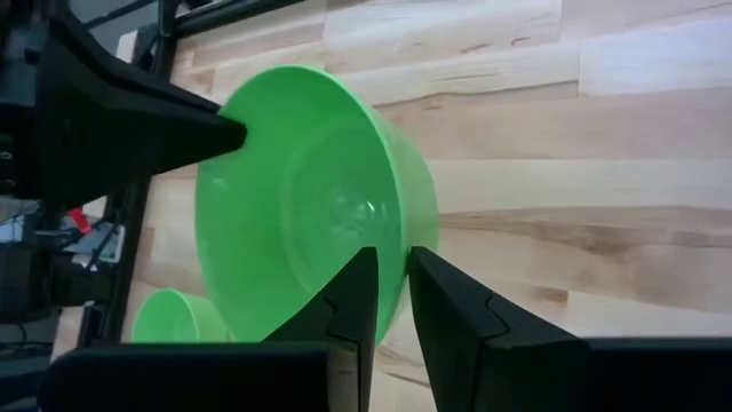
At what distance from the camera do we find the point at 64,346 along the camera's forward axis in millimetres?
561

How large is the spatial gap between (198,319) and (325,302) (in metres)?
0.342

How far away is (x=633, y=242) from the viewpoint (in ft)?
0.752

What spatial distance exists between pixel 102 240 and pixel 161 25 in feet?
1.008

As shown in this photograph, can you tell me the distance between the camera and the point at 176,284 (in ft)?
1.492

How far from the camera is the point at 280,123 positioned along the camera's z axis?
171 millimetres

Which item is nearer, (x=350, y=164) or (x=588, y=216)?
(x=350, y=164)

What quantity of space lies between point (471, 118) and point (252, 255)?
0.660ft

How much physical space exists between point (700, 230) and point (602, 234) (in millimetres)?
48

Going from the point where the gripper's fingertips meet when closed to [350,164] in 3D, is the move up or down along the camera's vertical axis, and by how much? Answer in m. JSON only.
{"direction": "up", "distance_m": 0.036}

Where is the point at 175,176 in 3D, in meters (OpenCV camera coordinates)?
(-0.250, -0.035, 0.491)

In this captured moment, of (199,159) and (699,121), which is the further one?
(699,121)

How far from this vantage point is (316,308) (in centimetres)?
6.9

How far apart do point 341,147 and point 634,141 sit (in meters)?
0.195

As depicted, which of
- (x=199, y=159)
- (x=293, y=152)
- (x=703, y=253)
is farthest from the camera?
(x=703, y=253)

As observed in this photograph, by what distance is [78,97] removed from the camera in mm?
113

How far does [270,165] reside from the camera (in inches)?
7.28

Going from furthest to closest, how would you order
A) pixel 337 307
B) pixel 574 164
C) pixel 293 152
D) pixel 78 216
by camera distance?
pixel 78 216 → pixel 574 164 → pixel 293 152 → pixel 337 307

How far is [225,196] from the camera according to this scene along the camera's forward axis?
18.1 cm

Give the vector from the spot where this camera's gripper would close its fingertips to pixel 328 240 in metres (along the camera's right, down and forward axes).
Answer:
(-0.028, 0.000, 0.074)

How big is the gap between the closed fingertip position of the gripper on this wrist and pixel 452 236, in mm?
189

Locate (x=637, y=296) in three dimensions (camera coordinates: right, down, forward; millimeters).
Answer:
(165, 57, 224)

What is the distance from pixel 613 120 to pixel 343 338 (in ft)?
0.858

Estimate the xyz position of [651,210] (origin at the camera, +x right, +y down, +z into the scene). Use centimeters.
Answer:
(17.6, 0.4, 22.7)

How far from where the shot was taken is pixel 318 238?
186mm

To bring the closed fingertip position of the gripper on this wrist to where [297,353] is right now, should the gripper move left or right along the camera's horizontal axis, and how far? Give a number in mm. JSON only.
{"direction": "left", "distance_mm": 17}

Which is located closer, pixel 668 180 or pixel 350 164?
pixel 350 164
